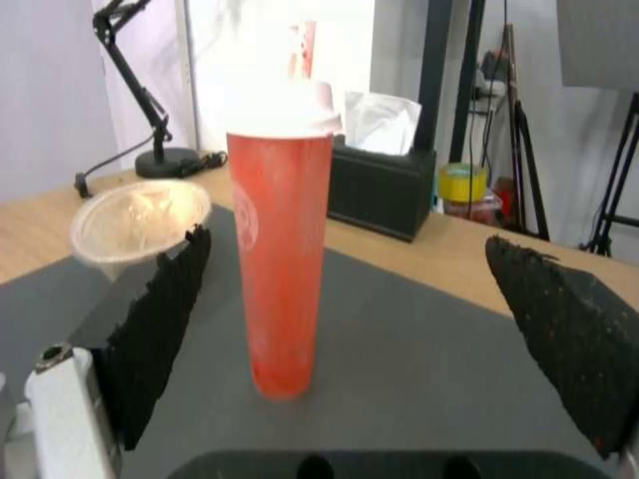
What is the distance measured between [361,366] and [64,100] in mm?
1137

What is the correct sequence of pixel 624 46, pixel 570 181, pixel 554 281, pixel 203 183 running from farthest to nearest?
pixel 570 181 → pixel 624 46 → pixel 203 183 → pixel 554 281

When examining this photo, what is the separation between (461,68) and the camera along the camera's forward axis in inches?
43.46

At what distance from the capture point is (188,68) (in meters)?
0.884

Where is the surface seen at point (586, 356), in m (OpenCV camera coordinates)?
(0.067, 0.022, 0.081)

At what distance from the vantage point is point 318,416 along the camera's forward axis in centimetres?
26.8

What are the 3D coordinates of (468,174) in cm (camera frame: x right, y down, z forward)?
(36.7, -12.2, 80.0)

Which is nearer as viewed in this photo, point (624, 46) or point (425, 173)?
point (425, 173)

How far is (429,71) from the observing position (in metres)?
0.698

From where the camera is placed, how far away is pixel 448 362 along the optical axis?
12.48 inches

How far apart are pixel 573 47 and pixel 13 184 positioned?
6.760 ft

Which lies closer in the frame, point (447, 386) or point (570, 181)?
point (447, 386)

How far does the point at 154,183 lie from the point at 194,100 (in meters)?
0.532

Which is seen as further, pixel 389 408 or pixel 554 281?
pixel 389 408

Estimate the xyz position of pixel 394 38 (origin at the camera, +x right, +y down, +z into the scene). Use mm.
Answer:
(157, -324, 687)

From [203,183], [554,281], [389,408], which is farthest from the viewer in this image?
[203,183]

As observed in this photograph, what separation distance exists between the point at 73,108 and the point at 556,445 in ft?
4.240

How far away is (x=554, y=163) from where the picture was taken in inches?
87.33

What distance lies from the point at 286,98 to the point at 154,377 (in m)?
0.150

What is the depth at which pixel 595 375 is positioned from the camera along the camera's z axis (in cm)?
7.8

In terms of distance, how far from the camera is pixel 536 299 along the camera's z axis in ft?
0.318

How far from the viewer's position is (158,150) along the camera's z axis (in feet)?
2.516

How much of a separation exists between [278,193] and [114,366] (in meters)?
0.149
